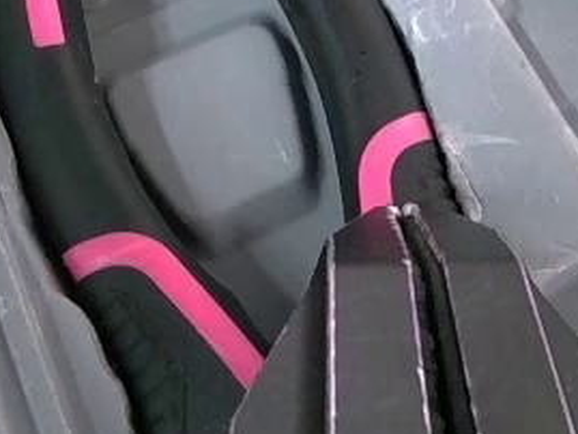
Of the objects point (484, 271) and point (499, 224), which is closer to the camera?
point (484, 271)

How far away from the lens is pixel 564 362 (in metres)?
0.065

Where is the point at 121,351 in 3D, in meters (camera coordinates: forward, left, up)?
(0.102, 0.020, -0.016)

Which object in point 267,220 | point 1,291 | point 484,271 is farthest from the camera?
point 267,220

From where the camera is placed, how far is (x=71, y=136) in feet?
0.364

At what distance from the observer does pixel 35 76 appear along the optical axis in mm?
113

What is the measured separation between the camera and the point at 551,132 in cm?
11.3

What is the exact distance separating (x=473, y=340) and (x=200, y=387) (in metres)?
0.043

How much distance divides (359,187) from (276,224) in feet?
0.061

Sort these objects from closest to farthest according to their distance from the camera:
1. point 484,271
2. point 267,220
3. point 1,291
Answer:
point 484,271, point 1,291, point 267,220

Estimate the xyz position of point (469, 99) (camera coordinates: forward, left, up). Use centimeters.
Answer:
(11.5, -2.5, 1.6)

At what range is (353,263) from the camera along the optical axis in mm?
75

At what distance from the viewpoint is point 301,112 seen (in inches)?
5.04

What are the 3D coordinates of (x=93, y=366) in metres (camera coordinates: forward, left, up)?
(0.099, 0.023, -0.017)

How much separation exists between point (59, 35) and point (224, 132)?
0.028 metres

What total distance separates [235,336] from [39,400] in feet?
0.076

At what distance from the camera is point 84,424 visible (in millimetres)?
96

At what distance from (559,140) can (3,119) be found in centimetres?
7.5

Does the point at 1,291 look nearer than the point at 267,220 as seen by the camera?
Yes

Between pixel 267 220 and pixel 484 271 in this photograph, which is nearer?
pixel 484 271

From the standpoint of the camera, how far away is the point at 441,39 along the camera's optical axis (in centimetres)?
11.8

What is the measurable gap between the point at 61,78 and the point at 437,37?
5.2 cm

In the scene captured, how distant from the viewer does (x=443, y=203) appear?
0.111 meters
